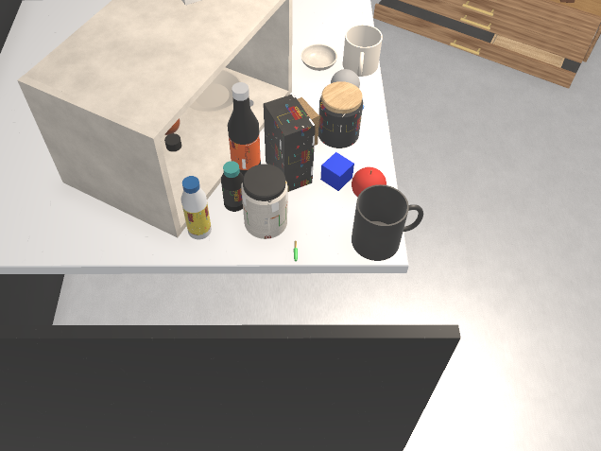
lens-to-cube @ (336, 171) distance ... 124.0 centimetres
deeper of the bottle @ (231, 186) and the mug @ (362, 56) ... The mug
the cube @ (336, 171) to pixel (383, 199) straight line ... 12.4 centimetres
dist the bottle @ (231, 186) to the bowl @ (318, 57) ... 50.0 centimetres
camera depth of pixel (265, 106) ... 117.2 centimetres
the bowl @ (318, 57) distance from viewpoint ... 150.3 centimetres
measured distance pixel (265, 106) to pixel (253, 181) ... 15.8 centimetres
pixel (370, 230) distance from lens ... 110.5 centimetres
